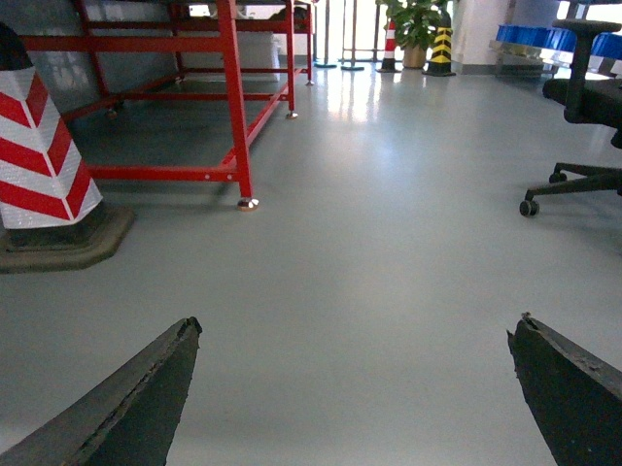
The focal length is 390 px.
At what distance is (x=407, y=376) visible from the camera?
80.5cm

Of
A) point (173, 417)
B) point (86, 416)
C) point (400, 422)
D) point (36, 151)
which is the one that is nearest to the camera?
point (86, 416)

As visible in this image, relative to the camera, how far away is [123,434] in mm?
73

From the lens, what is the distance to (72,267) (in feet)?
3.673

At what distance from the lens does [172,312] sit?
3.149 ft

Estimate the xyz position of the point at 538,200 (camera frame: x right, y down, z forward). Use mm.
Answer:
(876, -165, 1539)

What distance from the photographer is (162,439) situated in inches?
3.37

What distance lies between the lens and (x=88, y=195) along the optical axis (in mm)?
1220

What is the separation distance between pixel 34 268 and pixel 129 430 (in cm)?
129.1

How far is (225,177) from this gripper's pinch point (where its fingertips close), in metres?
1.365

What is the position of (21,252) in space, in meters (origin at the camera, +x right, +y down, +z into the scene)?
(-0.870, 0.032, 1.139)

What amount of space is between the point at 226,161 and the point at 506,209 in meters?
1.082

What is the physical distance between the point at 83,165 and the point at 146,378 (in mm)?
1358

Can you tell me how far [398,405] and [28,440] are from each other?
767mm

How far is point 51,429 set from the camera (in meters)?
0.067

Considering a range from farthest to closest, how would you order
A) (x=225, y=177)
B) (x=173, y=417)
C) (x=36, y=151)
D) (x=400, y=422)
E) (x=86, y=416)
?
(x=225, y=177), (x=36, y=151), (x=400, y=422), (x=173, y=417), (x=86, y=416)

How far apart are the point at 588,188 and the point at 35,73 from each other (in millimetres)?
1774

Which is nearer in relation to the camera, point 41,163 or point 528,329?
point 528,329

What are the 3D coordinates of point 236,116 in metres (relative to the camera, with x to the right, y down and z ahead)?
(-0.266, -0.411, 1.276)

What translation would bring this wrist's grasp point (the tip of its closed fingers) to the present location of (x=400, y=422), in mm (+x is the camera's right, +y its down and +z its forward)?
(144, 312, 616)

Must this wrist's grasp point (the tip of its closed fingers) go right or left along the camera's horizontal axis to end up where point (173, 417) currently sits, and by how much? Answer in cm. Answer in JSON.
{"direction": "left", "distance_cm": 4.2}

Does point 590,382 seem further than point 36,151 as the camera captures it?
No

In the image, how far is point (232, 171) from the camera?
4.555 ft

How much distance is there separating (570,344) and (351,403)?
72.9 cm

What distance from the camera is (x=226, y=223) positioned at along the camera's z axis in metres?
1.351

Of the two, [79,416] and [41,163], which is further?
[41,163]

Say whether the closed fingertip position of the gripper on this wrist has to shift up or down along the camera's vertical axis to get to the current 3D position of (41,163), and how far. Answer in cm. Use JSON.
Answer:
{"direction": "up", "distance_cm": 23.8}
